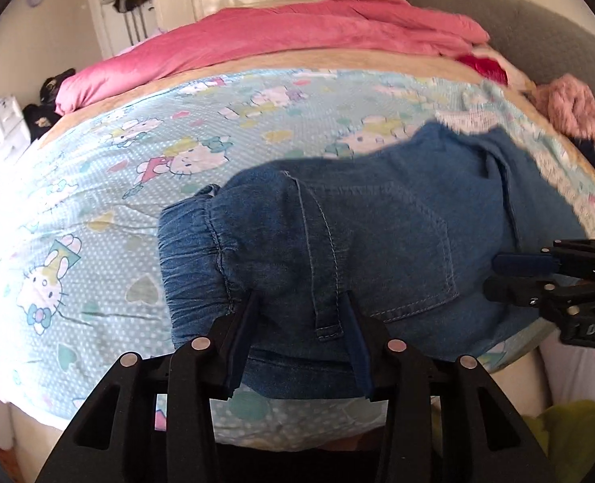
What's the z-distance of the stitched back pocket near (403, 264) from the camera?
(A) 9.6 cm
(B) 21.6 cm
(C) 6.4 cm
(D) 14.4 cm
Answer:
(D) 14.4 cm
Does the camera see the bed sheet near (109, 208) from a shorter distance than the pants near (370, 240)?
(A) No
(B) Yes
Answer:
(A) No
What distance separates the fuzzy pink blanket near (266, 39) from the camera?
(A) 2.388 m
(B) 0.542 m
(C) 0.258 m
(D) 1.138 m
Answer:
(B) 0.542 m
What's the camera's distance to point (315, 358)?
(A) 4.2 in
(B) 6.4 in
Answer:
(A) 4.2 in
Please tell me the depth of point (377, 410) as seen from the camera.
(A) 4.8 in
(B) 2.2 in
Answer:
(A) 4.8 in
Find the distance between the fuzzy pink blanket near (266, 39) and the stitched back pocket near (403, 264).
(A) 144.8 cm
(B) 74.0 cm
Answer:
(B) 74.0 cm
